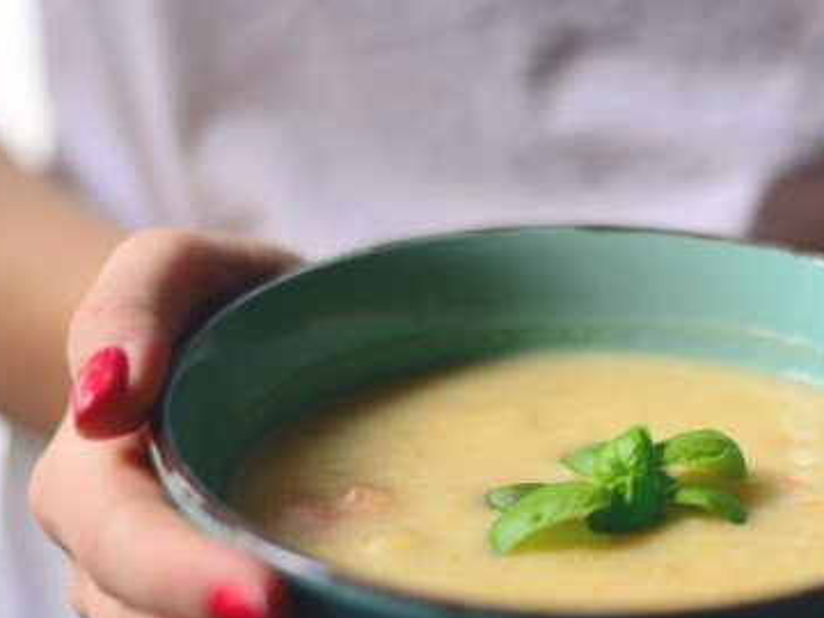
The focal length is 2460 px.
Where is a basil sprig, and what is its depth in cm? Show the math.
Pixel: (623, 486)
Endpoints: (490, 527), (745, 461)
Span in the image = √((745 - 490)² + (527 - 461)²) = 263 px
Actual span ≈ 4.7 cm
Depth = focal length · actual span / span in the image = 2460 · 4.7 / 263 = 44.0 cm
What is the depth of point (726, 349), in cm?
51.6
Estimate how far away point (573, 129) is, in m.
0.61
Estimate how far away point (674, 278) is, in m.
0.51
